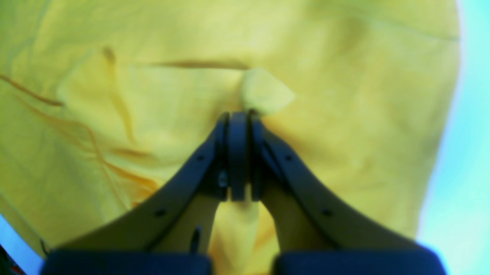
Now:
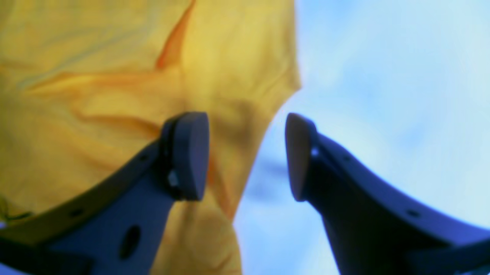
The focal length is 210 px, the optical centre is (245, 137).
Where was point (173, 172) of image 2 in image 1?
on the gripper
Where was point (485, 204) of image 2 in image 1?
out of view
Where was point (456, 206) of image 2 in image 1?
out of view
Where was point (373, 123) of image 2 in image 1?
out of view
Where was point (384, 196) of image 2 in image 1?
on the gripper
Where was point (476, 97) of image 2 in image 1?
out of view
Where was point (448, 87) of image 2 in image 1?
out of view
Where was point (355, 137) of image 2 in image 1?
out of view
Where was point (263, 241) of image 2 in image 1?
out of view
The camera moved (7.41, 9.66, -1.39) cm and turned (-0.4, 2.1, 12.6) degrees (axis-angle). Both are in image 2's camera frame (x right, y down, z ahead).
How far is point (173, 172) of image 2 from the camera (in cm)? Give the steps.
In image 1: it moves with the camera, so can't triangulate
Estimated depth ~ 8.4 cm
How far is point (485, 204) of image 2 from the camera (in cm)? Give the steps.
In image 1: out of view, so can't triangulate
Estimated depth ~ 14.9 cm
